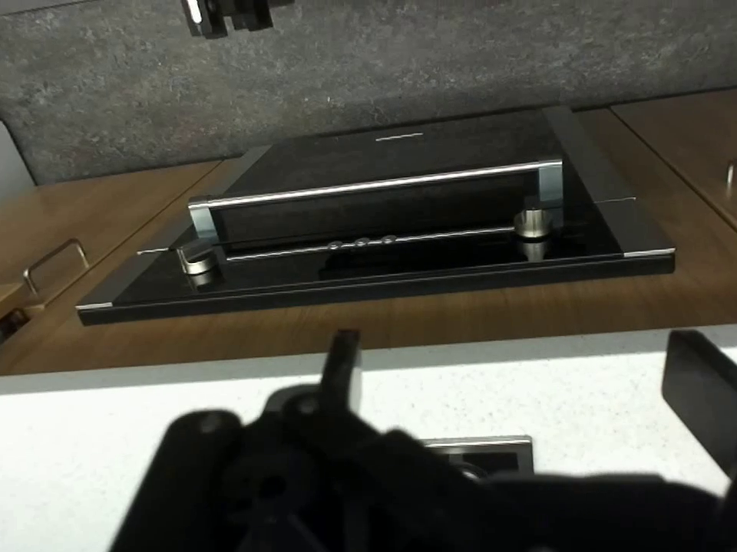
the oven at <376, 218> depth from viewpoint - 0.69 m
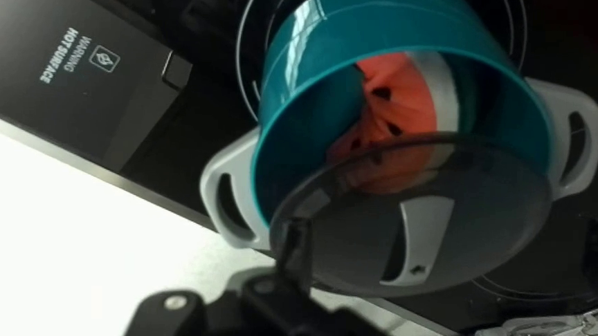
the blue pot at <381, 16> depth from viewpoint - 0.18 m
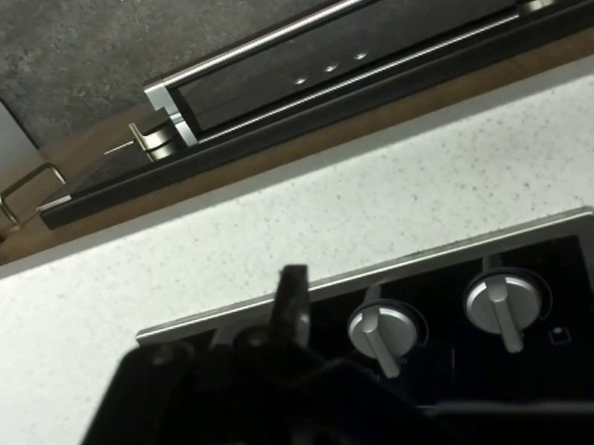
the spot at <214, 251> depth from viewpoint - 0.34 m
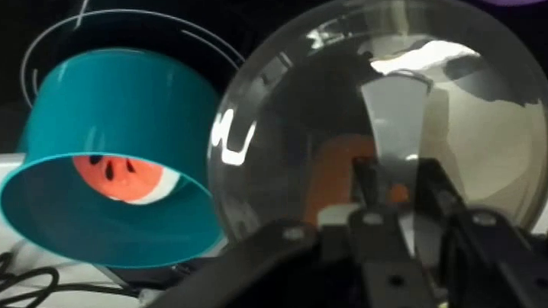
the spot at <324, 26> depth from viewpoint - 0.17 m
